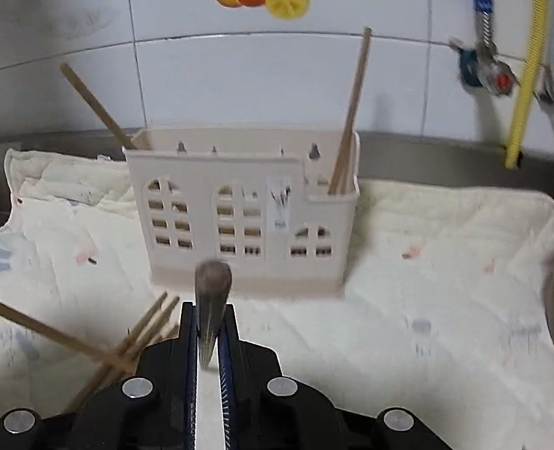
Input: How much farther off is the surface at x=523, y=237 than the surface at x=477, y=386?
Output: ~13.9 centimeters
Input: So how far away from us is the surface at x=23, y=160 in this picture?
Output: ~40.6 centimeters
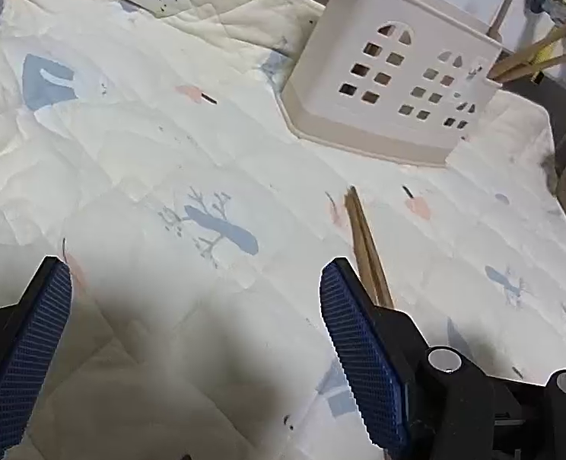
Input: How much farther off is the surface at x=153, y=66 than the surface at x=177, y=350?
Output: ~13.4 centimeters
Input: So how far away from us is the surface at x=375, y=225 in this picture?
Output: ~34.0 centimeters
